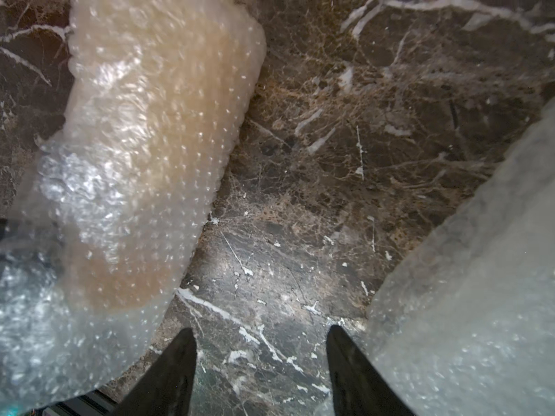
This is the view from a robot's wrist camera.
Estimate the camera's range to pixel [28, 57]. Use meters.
0.217 meters.

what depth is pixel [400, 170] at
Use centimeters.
It's 16.2 centimeters away.

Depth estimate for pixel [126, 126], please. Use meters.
It's about 0.104 meters away.

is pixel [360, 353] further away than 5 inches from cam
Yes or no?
no

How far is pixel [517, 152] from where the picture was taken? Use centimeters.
14.8 centimeters, roughly.

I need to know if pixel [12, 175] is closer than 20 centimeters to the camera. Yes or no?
no

